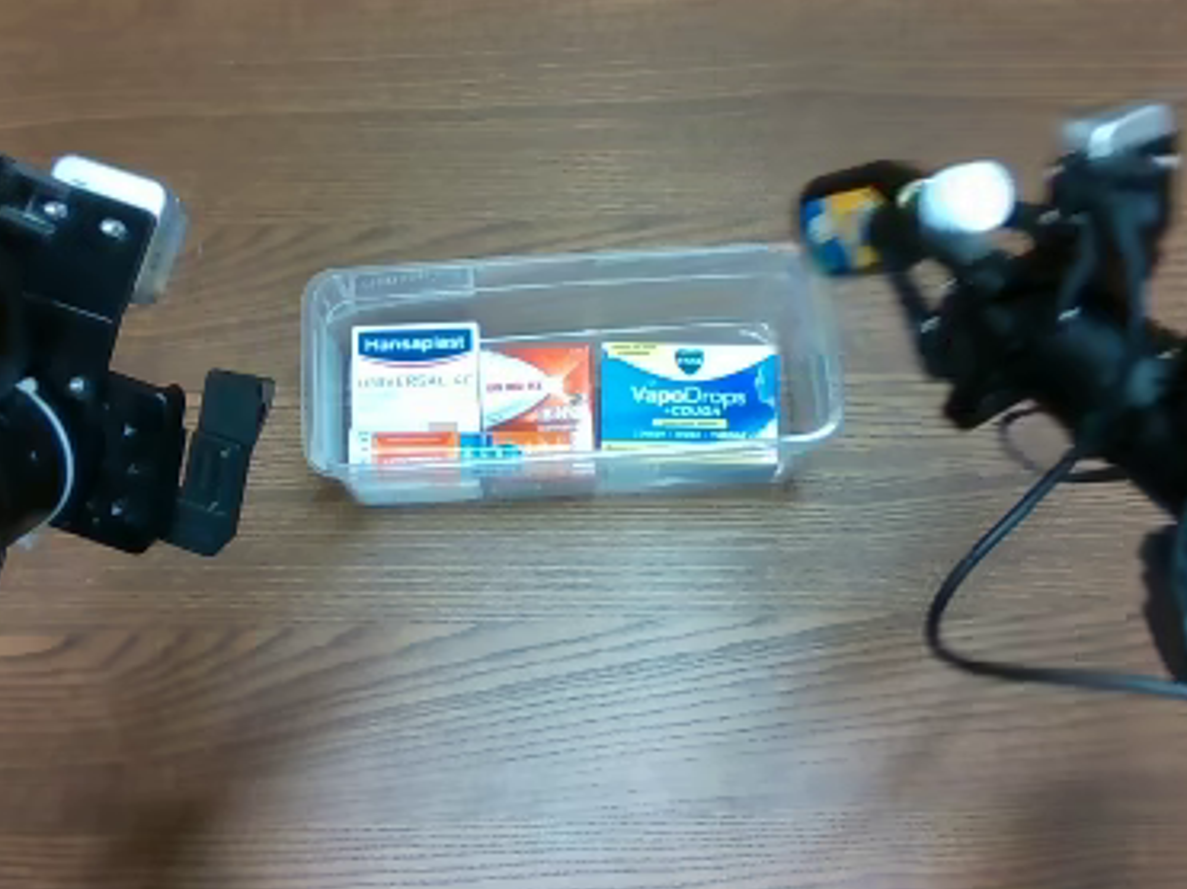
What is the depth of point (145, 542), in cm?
52.0
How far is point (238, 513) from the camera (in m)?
0.54
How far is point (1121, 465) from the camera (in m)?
0.59
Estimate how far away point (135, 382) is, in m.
0.50
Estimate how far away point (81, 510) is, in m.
0.52
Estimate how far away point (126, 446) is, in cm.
50.9
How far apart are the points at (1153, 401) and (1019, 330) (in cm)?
5.9
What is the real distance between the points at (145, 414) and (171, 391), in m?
0.01
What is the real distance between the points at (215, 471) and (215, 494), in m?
0.009
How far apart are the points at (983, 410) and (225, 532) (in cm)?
32.1
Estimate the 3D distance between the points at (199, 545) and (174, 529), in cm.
1.1
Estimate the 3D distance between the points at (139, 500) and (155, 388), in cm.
4.3
